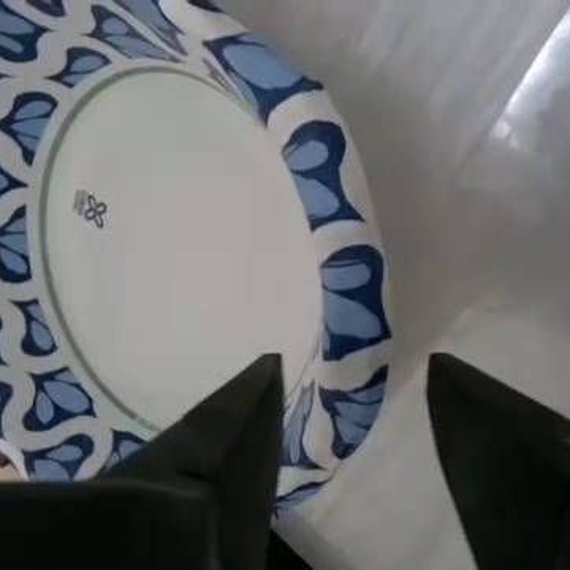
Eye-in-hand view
* **wrist-cam fingertip alignment to the blue-and-white patterned bowl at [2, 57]:** left: 9.9 cm and up: 6.8 cm
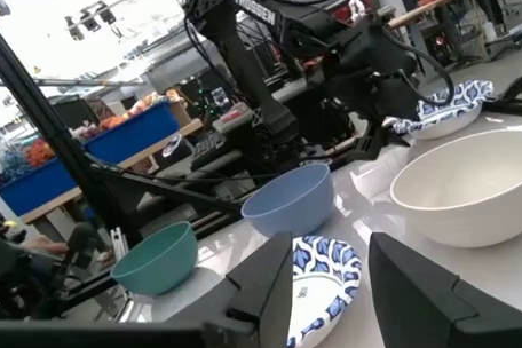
* **wrist-cam fingertip alignment to the blue-and-white patterned bowl at [326, 270]:** right: 3.2 cm and down: 19.3 cm
